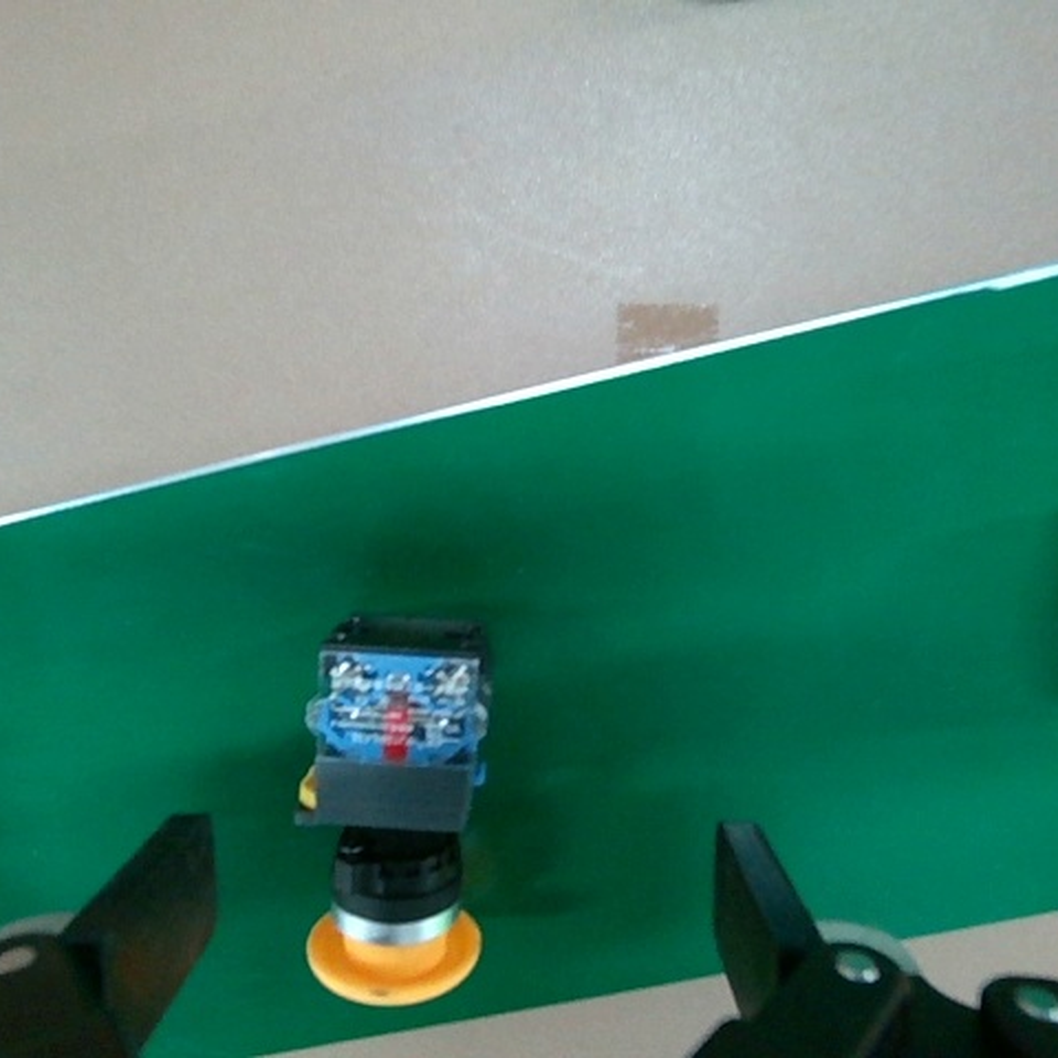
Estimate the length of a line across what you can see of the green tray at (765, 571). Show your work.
Actual size ≈ 14.4 cm
Edge pixels: (507, 403), (637, 984)
Apparent size = √((637 − 507)² + (984 − 403)²) = 595 px
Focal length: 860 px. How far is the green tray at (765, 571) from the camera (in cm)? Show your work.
Distance from the camera = focal length × actual size / apparent size = 860 × 14.4 / 595 = 20.8 cm
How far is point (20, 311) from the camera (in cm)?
25.4
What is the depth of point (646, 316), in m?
0.25
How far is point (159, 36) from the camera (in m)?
0.24
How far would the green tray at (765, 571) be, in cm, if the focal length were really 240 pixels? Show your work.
Distance from the camera = focal length × actual size / apparent size = 240 × 14.4 / 595 = 5.8 cm
